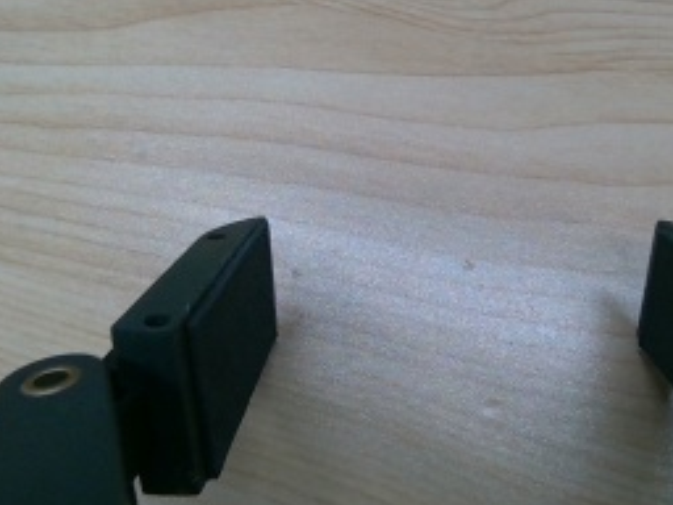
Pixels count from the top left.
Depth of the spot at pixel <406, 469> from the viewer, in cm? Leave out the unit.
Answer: 9.3
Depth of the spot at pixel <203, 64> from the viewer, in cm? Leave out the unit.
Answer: 14.1
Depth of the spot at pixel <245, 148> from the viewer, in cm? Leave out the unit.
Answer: 12.8
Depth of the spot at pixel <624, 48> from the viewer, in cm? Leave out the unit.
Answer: 13.0
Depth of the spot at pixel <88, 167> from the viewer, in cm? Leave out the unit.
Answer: 13.0
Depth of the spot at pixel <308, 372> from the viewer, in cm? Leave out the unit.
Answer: 10.3
